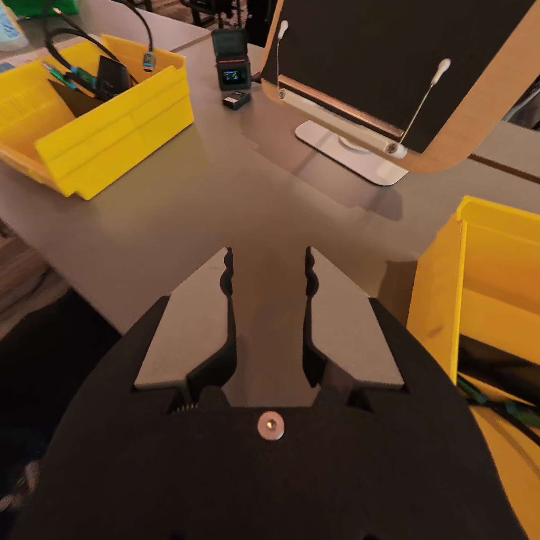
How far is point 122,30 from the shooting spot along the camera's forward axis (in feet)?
2.335

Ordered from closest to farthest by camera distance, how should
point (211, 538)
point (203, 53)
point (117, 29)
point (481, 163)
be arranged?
1. point (211, 538)
2. point (481, 163)
3. point (203, 53)
4. point (117, 29)

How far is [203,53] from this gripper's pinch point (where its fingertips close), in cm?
79.0

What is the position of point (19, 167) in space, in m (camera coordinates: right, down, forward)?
(-0.380, -0.156, 0.344)

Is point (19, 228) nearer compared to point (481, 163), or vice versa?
point (19, 228)

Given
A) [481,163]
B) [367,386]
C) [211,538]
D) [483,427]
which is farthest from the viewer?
[481,163]

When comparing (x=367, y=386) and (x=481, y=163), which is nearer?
(x=367, y=386)

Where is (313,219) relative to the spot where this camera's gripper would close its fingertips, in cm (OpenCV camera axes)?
(6.8, -6.4, 19.7)

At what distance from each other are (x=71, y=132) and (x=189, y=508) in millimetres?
419

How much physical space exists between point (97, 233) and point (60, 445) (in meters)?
0.365

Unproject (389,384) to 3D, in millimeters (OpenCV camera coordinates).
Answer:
(33, 31, 62)

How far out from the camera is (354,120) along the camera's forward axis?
0.315 metres

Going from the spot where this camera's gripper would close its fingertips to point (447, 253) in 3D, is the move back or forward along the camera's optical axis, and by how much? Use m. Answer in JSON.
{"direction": "forward", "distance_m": 0.069}

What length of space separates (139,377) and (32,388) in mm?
457

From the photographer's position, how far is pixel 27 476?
26.6cm

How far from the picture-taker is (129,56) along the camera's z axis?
1.433 ft

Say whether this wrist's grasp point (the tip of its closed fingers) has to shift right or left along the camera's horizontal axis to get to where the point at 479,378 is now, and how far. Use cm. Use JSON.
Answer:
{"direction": "right", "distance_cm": 21.3}

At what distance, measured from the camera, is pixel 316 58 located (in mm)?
322

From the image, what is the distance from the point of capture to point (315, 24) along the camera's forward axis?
1.018 feet

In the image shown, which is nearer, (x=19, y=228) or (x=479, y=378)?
(x=479, y=378)

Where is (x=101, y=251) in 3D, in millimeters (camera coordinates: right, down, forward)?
(-237, -27, 319)

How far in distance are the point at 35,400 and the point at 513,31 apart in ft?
2.396

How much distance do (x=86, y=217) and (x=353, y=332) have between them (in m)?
0.424

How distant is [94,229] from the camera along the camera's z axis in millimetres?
338

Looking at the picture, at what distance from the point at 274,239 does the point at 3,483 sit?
1.368 feet

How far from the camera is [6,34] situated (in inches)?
23.94

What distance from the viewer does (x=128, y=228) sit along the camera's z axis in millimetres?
339
